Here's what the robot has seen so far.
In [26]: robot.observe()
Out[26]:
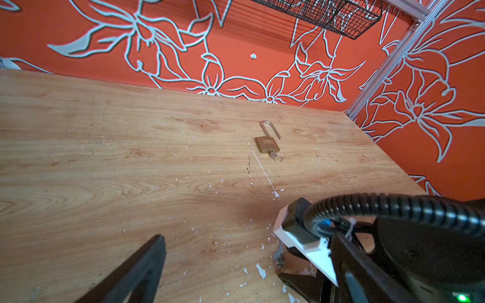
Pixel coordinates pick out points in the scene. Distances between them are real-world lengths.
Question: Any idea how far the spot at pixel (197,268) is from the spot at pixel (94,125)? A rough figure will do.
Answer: approximately 34 centimetres

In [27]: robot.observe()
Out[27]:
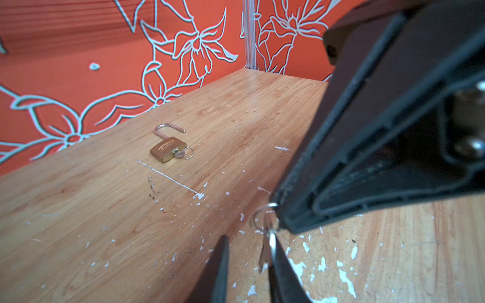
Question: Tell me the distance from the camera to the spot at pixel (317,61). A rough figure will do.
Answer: approximately 64 centimetres

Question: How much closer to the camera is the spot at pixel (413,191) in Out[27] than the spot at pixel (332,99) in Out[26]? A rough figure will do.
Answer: 71 centimetres

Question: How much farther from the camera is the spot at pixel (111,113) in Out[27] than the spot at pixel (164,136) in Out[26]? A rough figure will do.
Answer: 8 centimetres

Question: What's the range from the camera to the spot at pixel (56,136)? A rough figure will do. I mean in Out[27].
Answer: approximately 40 centimetres

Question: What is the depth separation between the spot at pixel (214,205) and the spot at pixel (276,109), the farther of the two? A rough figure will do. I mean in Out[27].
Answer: approximately 21 centimetres

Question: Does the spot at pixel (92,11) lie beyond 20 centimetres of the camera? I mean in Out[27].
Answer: yes

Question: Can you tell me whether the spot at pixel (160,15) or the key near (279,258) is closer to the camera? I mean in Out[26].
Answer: the key near (279,258)

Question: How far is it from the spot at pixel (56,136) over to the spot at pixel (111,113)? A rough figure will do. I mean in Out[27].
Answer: approximately 12 centimetres

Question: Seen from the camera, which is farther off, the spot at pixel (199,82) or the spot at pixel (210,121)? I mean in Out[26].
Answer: the spot at pixel (199,82)

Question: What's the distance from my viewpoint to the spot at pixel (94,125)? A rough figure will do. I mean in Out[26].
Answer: approximately 35 centimetres

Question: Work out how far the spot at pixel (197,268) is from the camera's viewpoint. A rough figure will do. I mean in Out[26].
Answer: approximately 24 centimetres

